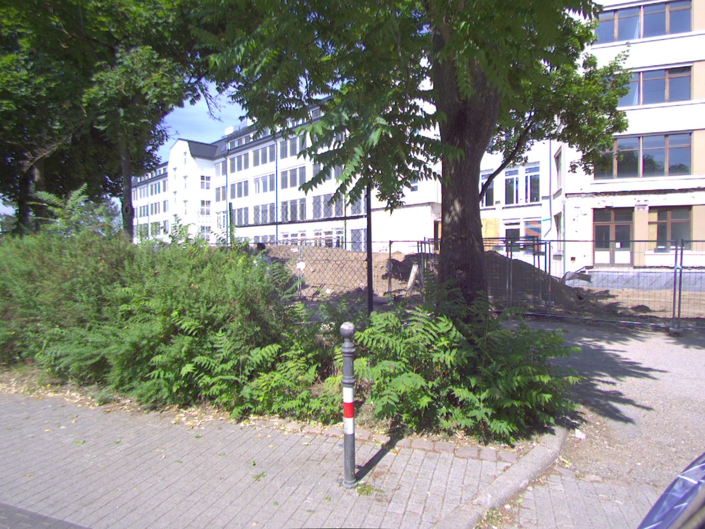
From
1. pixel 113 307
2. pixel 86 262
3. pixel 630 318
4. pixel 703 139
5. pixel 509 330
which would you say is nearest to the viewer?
pixel 113 307

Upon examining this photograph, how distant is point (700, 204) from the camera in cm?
2562

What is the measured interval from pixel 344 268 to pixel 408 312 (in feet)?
40.9

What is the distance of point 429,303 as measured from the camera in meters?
3.98

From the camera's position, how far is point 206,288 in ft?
15.8

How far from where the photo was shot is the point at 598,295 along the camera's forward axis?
18.8m

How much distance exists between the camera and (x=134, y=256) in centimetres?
577

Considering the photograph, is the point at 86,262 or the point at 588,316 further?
the point at 588,316

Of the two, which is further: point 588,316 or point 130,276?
point 588,316

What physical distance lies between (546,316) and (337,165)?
30.2ft

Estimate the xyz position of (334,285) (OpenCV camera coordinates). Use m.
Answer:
(-0.67, 0.74, 16.19)

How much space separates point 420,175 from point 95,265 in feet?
13.7

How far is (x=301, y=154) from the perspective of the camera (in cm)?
349

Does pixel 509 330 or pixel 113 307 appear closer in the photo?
pixel 113 307

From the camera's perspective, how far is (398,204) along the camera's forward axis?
3.69 metres

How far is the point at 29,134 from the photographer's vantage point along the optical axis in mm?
8326

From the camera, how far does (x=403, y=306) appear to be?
4.16 metres

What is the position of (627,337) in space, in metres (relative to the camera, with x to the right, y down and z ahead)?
(5.61, 1.42, 9.12)

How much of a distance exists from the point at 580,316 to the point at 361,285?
743cm

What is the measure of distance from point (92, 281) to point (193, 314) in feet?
5.78

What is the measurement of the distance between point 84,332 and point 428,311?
3504mm

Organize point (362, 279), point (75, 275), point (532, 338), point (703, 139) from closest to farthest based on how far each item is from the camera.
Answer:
1. point (75, 275)
2. point (532, 338)
3. point (362, 279)
4. point (703, 139)

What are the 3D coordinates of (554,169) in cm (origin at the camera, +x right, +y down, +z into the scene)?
(1485, -674, 3250)
